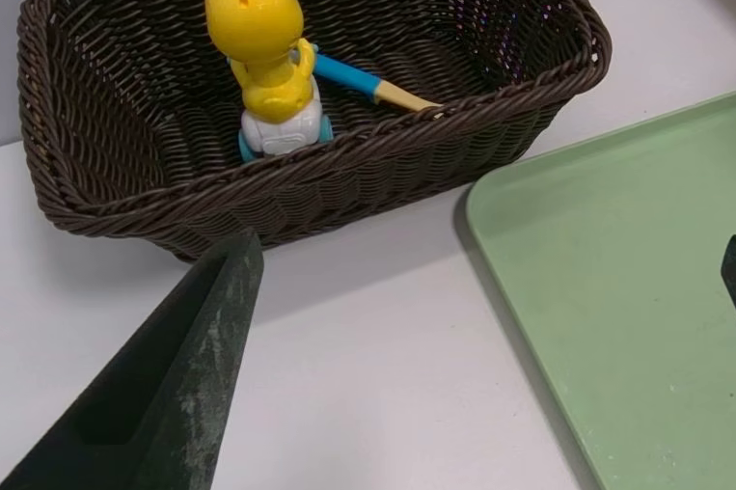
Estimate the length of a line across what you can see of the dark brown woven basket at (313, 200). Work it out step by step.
Physical span ≈ 30.4 cm
Opposite edges: (22, 137), (598, 16)
Span in the image = √((598 - 22)² + (137 - 16)²) = 589 px
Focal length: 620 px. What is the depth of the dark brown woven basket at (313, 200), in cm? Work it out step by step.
Distance = focal length × physical span / span in the image = 620 × 30.4 / 589 = 32.0 cm
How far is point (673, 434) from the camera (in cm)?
31.3
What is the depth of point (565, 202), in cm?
39.4
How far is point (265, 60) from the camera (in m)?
0.346
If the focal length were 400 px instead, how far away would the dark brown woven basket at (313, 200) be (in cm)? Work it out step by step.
Distance = focal length × physical span / span in the image = 400 × 30.4 / 589 = 20.6 cm
